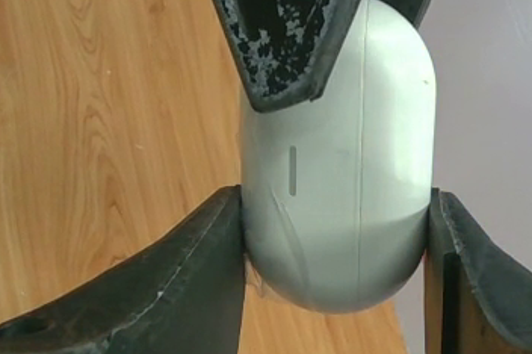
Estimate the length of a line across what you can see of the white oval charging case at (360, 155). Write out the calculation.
True span ≈ 3.8 cm
Edges: (241, 149), (433, 159)
Apparent span = sqrt((433 - 241)^2 + (159 - 149)^2) = 192 px
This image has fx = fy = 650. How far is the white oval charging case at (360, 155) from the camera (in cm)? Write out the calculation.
Depth = focal length * true span / apparent span = 650 * 3.8 / 192 = 12.9 cm
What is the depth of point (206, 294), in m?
0.110
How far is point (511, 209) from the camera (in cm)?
65.8
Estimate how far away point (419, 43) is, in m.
0.128
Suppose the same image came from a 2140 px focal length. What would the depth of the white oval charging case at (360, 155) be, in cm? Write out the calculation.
Depth = focal length * true span / apparent span = 2140 * 3.8 / 192 = 42.4 cm
